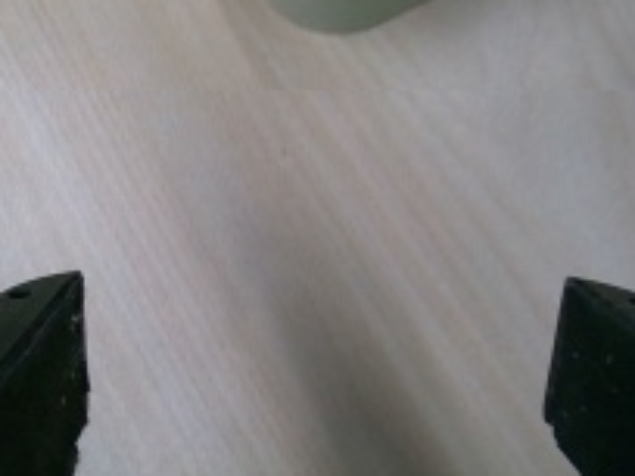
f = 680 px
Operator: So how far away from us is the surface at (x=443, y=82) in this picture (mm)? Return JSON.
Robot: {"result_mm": 156}
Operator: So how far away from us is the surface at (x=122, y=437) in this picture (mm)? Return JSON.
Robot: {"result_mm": 149}
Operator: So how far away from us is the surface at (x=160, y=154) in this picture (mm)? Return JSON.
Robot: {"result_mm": 154}
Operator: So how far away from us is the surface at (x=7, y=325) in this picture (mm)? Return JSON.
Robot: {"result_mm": 78}
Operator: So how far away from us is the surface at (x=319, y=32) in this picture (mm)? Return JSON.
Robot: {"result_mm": 157}
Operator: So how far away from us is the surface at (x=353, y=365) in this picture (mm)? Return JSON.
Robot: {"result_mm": 151}
